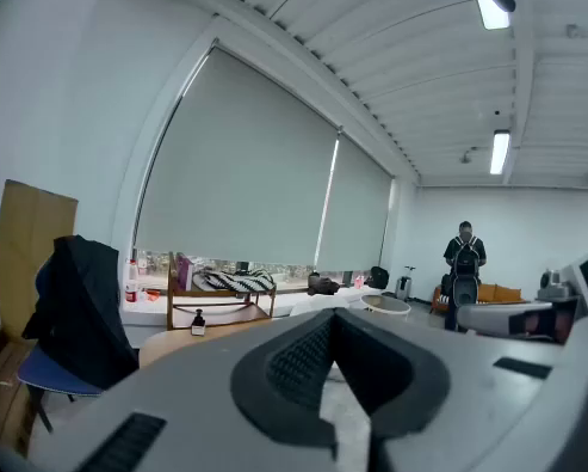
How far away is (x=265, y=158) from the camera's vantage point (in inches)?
63.77

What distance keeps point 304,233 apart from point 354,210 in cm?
97.4

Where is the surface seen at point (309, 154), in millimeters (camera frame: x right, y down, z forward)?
(155, -914, 1905)

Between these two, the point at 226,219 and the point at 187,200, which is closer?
the point at 187,200

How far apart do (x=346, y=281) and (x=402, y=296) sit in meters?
1.562

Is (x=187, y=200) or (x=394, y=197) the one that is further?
(x=394, y=197)

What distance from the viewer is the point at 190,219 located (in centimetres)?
134.0

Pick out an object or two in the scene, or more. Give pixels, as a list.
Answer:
- backpack [464, 263]

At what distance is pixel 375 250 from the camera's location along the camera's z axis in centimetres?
297.6

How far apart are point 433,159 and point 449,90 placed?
5.691 feet

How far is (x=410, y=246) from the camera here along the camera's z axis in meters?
3.537

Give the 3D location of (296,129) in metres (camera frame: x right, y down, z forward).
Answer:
(-0.005, -1.140, 1.761)

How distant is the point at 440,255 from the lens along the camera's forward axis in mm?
3008

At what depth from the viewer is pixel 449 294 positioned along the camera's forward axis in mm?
2411

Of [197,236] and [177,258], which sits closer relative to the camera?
[177,258]

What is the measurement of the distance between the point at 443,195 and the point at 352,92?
3.058 meters

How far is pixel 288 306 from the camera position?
171.5cm

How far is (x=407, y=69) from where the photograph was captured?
3.810ft
